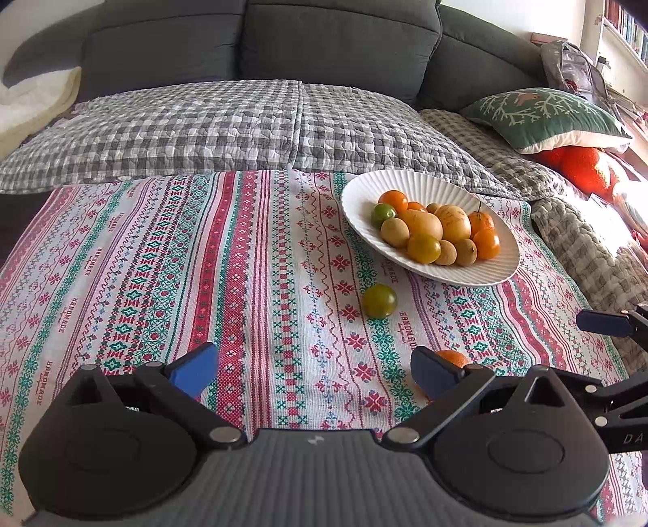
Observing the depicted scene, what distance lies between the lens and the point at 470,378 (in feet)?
0.283

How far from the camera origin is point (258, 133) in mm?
388

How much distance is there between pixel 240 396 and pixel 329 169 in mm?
331

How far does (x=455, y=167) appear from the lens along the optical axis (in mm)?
423

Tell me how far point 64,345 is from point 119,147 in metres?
0.324

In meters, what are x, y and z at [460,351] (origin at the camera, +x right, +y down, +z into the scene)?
(0.125, 0.063, 0.234)

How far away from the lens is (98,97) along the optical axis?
0.643 metres

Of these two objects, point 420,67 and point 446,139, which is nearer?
point 446,139

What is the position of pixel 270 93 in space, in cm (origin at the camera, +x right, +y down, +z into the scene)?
(-10.1, -41.8, 58.9)

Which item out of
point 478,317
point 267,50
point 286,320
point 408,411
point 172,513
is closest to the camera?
point 172,513

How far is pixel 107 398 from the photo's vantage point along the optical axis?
6.4cm

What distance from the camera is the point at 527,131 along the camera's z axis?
45.2 cm

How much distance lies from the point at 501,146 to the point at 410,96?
0.355 metres

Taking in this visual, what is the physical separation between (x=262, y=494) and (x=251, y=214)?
0.315 metres

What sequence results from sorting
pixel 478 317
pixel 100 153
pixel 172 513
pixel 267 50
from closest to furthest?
pixel 172 513 → pixel 478 317 → pixel 100 153 → pixel 267 50

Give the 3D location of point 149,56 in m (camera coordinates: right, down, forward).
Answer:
(-0.505, -0.674, 0.629)

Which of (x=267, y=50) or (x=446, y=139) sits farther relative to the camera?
(x=267, y=50)

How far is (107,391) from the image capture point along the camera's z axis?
0.224ft

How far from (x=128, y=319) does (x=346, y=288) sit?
0.641 feet

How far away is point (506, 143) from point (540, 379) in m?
0.730

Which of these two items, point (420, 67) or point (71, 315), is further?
point (420, 67)

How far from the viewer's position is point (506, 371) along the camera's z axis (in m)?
0.214

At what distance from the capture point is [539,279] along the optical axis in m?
0.301
